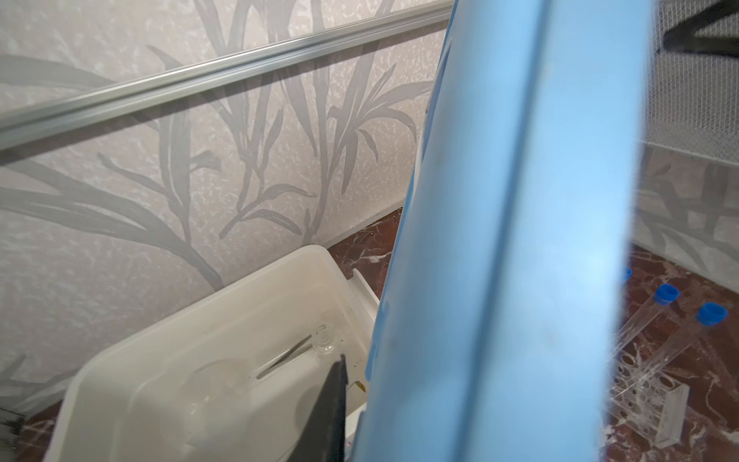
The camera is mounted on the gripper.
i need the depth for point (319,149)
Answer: Roughly 21.9 in.
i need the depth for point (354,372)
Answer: Roughly 16.6 in.
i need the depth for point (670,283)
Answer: Roughly 18.1 in.
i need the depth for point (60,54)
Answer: Roughly 12.4 in.
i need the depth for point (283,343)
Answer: Roughly 17.7 in.
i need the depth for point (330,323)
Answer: Roughly 17.9 in.
